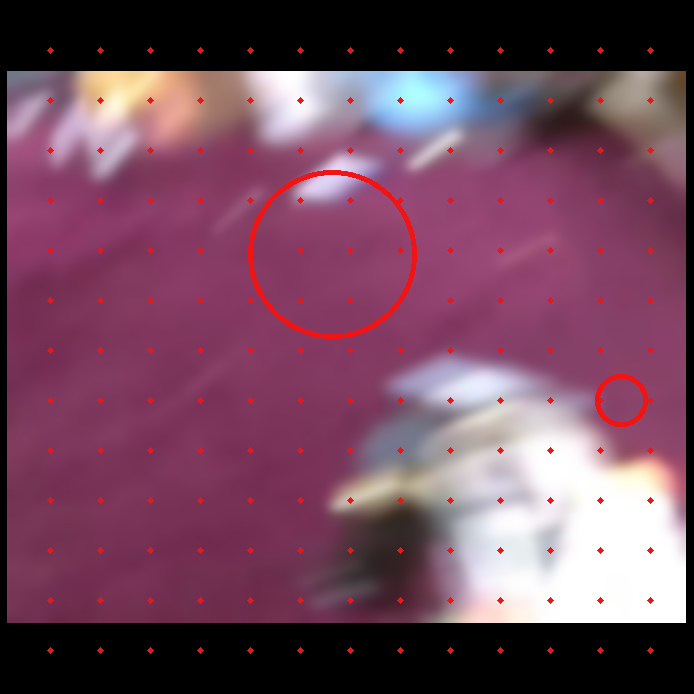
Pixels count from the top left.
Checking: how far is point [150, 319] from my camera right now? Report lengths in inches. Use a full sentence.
The camera sees point [150, 319] at a depth of 11.5 in.
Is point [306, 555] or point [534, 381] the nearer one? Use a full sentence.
Between point [306, 555] and point [534, 381], the lens is nearest to point [306, 555].
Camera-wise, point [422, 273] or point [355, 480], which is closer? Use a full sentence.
Looking at point [422, 273] and point [355, 480], the camera sits closer to point [355, 480].
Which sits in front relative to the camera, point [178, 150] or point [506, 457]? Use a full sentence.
Comparing how far point [178, 150] and point [506, 457] are from the camera, the nearer is point [506, 457].
